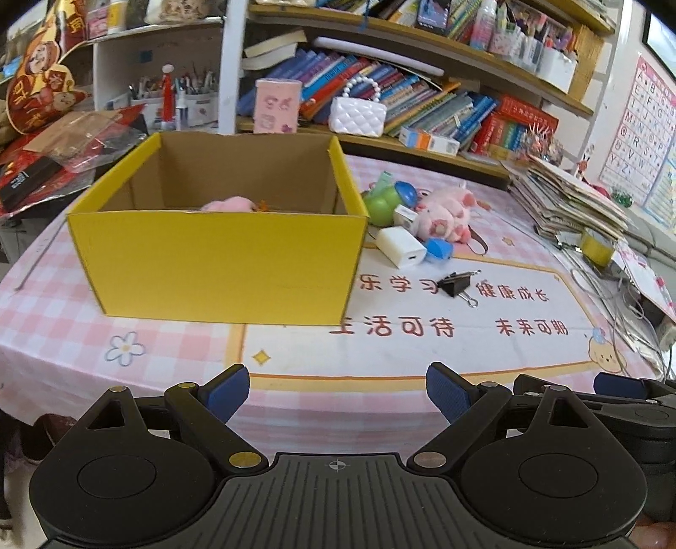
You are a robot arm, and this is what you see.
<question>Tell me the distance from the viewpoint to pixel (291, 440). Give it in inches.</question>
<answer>Roughly 10.1 inches.</answer>
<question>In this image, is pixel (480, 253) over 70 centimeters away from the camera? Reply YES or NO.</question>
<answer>NO</answer>
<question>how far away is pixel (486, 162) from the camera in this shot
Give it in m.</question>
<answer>Its depth is about 0.740 meters.</answer>
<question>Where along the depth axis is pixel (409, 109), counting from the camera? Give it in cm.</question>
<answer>The depth is 67.5 centimeters.</answer>
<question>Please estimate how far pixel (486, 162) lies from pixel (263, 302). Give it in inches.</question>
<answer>approx 29.7 inches</answer>
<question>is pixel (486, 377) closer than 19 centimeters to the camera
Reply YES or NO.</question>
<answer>NO</answer>
